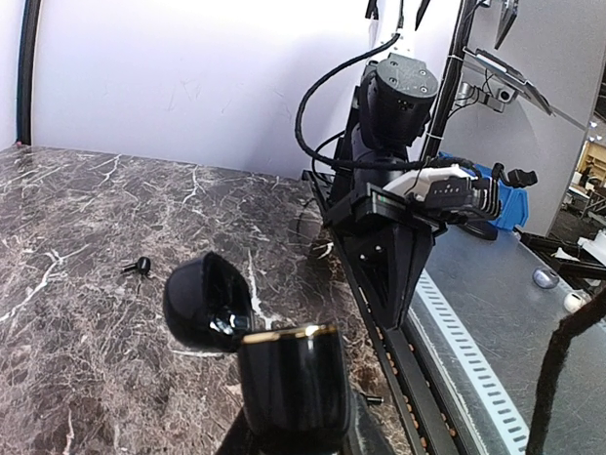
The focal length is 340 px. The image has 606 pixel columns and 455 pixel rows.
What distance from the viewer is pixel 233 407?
210mm

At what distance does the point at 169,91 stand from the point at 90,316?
0.566 meters

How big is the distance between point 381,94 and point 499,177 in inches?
19.54

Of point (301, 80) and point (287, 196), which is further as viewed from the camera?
point (301, 80)

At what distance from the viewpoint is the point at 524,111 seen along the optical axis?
3.146 feet

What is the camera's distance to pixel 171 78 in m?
0.641

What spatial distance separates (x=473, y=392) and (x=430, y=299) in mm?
146

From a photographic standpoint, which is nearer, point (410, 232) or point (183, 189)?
point (410, 232)

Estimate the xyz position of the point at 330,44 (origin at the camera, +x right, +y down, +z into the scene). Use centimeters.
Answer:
(6.0, -39.3, 64.7)

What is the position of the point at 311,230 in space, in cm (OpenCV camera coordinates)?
(1.3, 0.5, 49.6)

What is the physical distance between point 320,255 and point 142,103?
53.9cm

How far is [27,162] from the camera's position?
0.491 meters

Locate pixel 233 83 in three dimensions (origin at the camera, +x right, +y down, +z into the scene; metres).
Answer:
(-0.148, -0.309, 0.664)

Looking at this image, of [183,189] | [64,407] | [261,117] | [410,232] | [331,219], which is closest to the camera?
[64,407]

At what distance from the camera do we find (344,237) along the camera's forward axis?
0.302m

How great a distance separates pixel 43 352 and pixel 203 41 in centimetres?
64.8

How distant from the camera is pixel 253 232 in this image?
1.472 ft

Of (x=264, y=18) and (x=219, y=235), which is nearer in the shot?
(x=219, y=235)

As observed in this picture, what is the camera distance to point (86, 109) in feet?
2.096

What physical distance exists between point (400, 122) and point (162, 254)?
0.283 metres

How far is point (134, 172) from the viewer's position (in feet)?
1.801

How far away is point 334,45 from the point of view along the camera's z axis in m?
0.649

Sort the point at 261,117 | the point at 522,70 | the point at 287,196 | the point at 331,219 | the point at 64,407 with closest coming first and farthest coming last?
the point at 64,407 < the point at 331,219 < the point at 287,196 < the point at 261,117 < the point at 522,70
